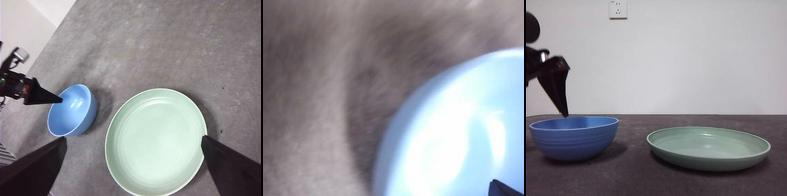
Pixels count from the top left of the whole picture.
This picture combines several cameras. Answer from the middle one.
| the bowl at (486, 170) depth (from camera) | 20 cm. |
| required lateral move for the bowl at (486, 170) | Right. |
